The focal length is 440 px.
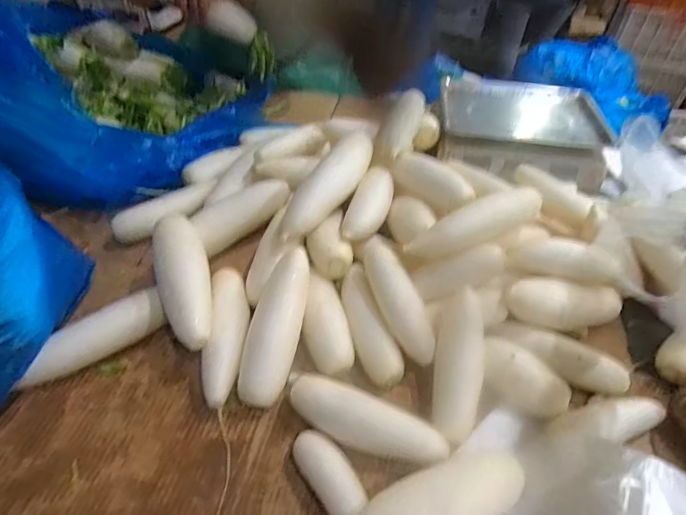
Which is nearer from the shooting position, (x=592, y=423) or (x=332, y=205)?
(x=592, y=423)

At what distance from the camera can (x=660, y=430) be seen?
558 millimetres

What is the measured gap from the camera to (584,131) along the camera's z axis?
88.6 cm

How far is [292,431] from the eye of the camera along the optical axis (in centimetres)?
55.9

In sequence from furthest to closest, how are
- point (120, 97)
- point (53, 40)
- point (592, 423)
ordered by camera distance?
point (120, 97)
point (53, 40)
point (592, 423)

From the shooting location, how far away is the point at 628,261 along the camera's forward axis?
0.615 m

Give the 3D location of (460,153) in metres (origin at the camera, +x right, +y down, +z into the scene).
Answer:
(0.236, -0.206, 0.867)

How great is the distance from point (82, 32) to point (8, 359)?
77.3cm

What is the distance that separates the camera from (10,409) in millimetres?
573

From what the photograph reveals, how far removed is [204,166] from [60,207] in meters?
0.256

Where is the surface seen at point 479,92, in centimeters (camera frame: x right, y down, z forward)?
(31.3, -37.6, 99.0)

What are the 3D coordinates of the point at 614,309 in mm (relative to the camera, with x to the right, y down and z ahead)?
(413, 78, 651)

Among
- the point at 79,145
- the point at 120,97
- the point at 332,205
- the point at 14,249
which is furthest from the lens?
the point at 120,97

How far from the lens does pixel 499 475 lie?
47.0 cm

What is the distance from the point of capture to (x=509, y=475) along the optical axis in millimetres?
473

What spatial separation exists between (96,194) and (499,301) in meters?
0.717

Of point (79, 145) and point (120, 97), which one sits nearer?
point (79, 145)

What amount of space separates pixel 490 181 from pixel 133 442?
2.074ft

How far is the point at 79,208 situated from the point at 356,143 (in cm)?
51.2

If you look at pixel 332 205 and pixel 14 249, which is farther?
pixel 332 205

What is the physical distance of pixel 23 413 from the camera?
57.1cm

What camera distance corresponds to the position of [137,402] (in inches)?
23.14
